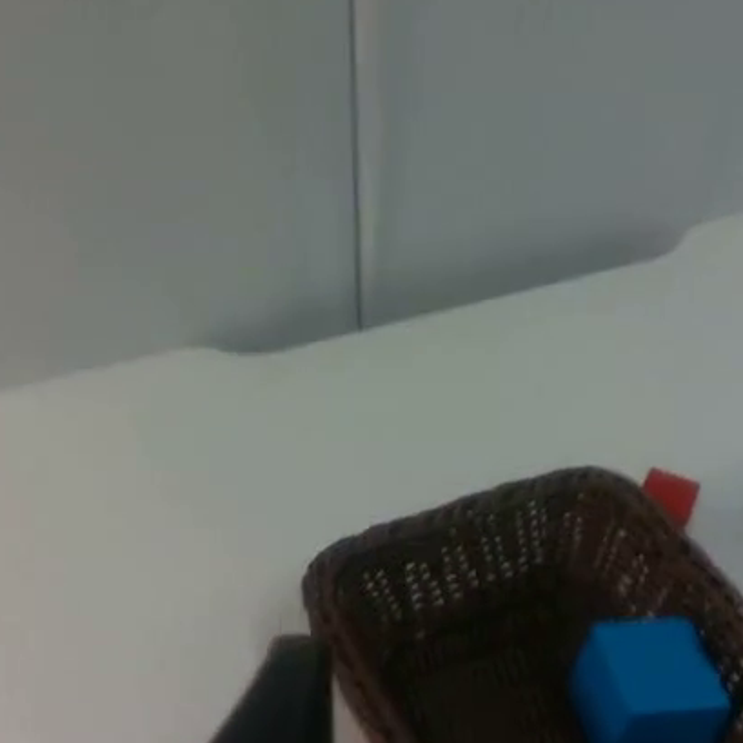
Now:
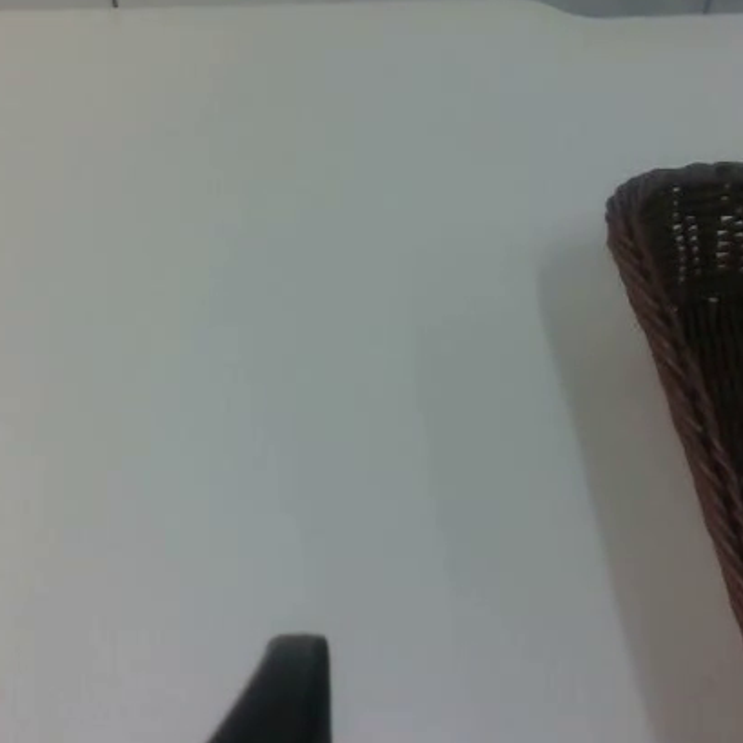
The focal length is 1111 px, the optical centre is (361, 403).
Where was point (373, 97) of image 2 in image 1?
[67, 481]
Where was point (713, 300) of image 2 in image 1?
[420, 636]
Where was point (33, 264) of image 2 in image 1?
out of view
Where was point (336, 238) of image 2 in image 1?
[53, 654]
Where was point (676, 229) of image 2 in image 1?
[370, 588]
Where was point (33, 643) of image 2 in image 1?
out of view
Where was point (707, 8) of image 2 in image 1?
[362, 317]
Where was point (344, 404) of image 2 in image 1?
out of view
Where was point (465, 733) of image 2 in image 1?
out of view
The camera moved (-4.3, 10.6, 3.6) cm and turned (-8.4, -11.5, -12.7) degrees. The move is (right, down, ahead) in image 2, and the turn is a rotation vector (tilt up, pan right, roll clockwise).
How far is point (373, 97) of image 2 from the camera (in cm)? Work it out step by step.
Match in image 1: (67, 481)
Lens distortion: small
With the camera's turn undone = (67, 481) rotated by (8.4, 11.5, 12.7) degrees = (303, 278)
Parallax in y = 278 − 97 = 181 px
Pixels from centre = 278 − 403 = -125 px
Depth = (focal length × move down − pixels from centre × move ahead) ÷ parallax = (1111 × 10.6 − (-125) × 3.6) ÷ 181 = (11776.6 − (-450)) ÷ 181 = 12226.6 ÷ 181 = 67.6 cm
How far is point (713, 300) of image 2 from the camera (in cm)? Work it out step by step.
Match in image 1: (420, 636)
Lens distortion: small
With the camera's turn undone = (420, 636) rotated by (8.4, 11.5, 12.7) degrees = (608, 507)
Parallax in y = 507 − 300 = 207 px
Pixels from centre = 507 − 403 = 104 px
Depth = (focal length × move down − pixels from centre × move ahead) ÷ parallax = (1111 × 10.6 − 104 × 3.6) ÷ 207 = (11776.6 − 374.4) ÷ 207 = 11402.2 ÷ 207 = 55.1 cm
